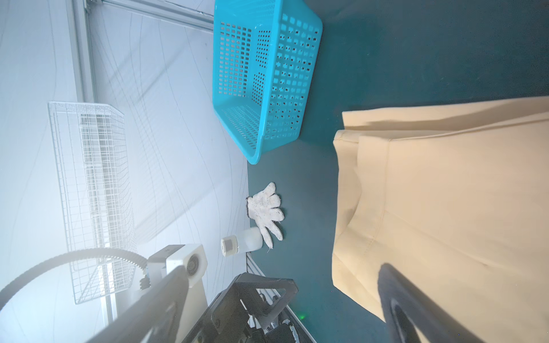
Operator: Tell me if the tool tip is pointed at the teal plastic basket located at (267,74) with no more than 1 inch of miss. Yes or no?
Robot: no
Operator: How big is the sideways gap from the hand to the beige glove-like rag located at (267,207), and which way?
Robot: 1.3 inches left
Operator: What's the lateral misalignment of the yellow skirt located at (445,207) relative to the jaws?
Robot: 6.2 inches right
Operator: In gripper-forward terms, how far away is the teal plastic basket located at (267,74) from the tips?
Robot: ~8.7 inches
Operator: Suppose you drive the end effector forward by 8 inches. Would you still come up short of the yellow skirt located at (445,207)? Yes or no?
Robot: no
